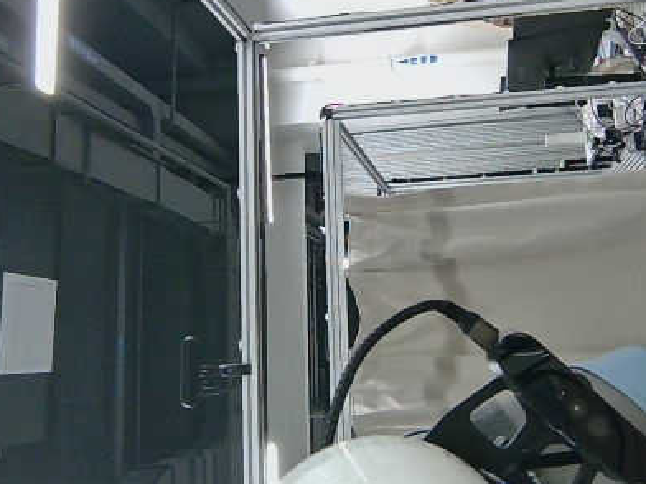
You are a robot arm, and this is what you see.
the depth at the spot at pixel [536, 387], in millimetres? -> 396 millimetres
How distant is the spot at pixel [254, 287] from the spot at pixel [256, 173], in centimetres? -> 21.9 centimetres
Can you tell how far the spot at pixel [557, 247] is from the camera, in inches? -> 74.6 inches
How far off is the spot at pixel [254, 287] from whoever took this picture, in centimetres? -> 142.0 centimetres
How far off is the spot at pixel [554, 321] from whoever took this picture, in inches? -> 74.3 inches
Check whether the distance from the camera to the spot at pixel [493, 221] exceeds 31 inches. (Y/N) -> Y
